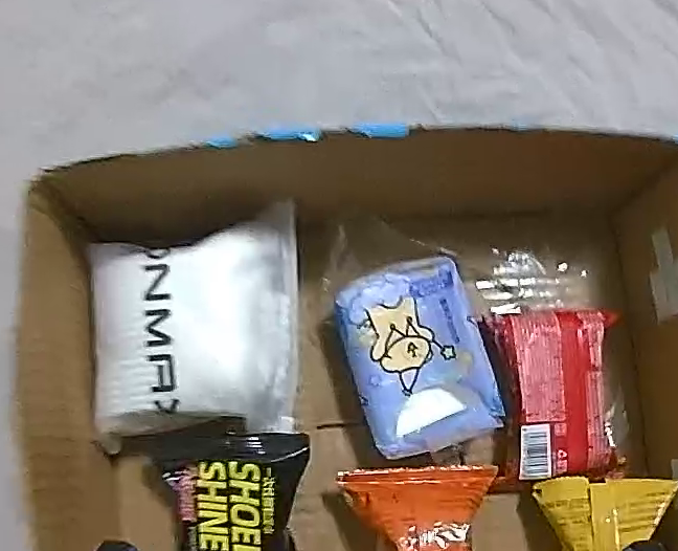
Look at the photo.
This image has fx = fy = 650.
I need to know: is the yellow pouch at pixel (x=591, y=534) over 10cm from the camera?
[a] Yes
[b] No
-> [a]
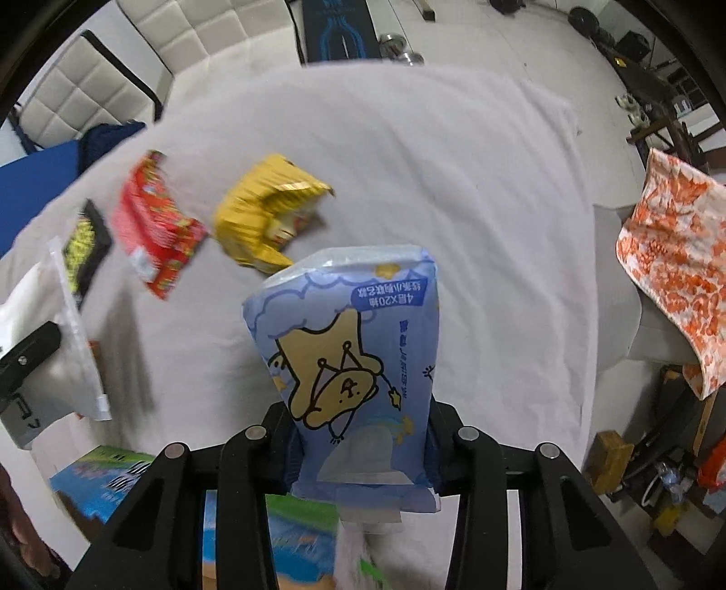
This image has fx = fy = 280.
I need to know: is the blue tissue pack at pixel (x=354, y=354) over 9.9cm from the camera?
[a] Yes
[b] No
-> [b]
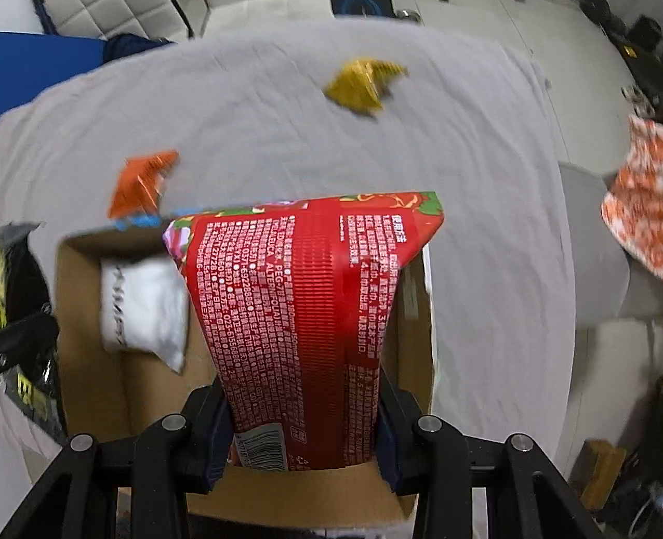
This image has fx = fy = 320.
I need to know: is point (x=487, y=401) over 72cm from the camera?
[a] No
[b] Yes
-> [a]
